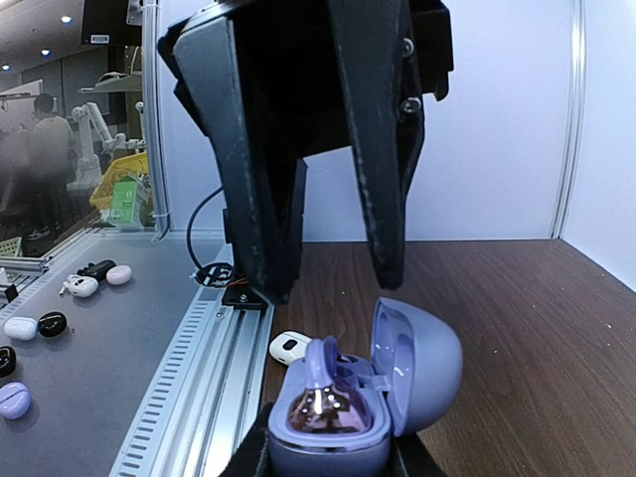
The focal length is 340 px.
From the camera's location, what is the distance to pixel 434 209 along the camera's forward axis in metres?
0.749

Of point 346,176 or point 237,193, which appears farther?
point 346,176

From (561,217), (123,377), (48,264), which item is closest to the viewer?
(123,377)

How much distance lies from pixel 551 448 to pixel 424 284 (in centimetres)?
34.2

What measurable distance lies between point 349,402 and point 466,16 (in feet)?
2.605

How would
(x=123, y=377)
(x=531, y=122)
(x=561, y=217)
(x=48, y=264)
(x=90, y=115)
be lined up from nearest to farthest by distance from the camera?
(x=123, y=377)
(x=48, y=264)
(x=531, y=122)
(x=561, y=217)
(x=90, y=115)

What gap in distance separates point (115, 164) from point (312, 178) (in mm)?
733

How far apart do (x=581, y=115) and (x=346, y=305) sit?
2.501 feet

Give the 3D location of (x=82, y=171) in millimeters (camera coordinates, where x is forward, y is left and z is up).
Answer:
(1062, 928, 251)

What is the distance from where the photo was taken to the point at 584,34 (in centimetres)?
56.0

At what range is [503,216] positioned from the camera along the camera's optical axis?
0.763 metres

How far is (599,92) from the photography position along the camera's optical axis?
56.6 cm

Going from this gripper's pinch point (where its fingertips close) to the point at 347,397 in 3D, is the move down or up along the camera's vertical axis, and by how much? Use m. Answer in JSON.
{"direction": "up", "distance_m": 0.022}

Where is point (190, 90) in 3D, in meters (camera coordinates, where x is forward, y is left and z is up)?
(0.076, 0.034, 0.037)

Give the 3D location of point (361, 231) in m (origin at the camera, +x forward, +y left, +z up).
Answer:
(0.736, -0.084, 0.012)

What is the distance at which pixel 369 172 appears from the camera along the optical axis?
0.062 m

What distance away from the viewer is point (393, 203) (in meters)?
0.060

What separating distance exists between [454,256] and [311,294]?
30.9cm

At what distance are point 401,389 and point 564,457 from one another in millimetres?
321

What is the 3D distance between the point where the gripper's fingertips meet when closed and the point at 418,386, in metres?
0.047

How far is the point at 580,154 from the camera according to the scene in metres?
0.674

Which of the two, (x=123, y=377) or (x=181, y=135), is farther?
(x=181, y=135)

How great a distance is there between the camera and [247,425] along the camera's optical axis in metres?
0.285

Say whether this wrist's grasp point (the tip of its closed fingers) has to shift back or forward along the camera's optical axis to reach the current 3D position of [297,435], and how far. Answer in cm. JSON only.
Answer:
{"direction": "back", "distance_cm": 3.6}

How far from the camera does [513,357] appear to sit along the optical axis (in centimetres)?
36.4

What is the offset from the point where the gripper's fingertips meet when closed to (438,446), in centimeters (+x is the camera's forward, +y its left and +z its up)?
(16.8, -10.7, -14.2)
